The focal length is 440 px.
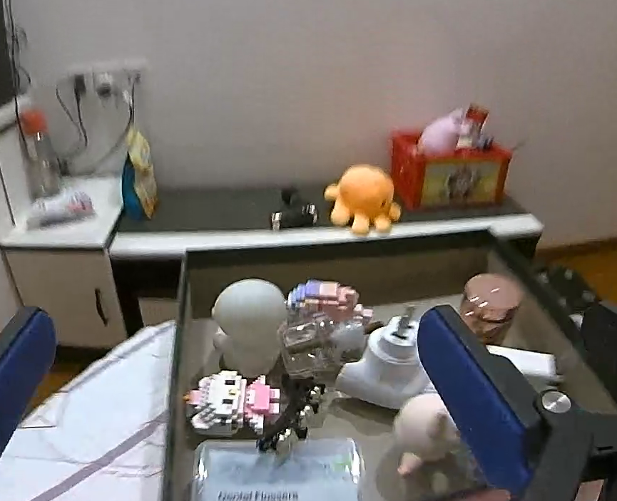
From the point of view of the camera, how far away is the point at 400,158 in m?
1.254

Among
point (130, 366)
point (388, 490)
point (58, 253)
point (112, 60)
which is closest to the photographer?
point (388, 490)

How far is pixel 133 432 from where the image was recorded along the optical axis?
0.837 feet

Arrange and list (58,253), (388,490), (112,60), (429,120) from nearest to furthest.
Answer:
1. (388,490)
2. (58,253)
3. (112,60)
4. (429,120)

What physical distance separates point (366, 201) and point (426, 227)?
18.5cm

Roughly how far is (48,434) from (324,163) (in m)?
1.180

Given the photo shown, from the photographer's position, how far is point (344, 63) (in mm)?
1177

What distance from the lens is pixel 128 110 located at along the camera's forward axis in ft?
3.703

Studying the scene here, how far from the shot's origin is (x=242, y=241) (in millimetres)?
1033

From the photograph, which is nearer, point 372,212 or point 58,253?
point 58,253

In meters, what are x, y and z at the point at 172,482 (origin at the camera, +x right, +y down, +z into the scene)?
(-0.059, 0.113, 0.182)

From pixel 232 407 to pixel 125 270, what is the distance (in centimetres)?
86.4

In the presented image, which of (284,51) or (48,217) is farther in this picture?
(284,51)

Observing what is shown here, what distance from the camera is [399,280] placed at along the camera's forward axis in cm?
38.5

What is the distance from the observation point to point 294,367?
29.4 centimetres

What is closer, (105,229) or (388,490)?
(388,490)

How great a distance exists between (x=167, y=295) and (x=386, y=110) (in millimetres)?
822

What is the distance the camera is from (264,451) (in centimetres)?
21.4

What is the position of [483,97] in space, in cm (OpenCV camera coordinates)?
(59.2, -46.9, 129.9)

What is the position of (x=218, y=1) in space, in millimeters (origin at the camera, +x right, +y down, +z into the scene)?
(-227, -669, 1029)

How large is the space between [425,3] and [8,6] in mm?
1242

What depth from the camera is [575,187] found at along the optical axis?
5.078ft

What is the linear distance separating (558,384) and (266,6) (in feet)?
3.694
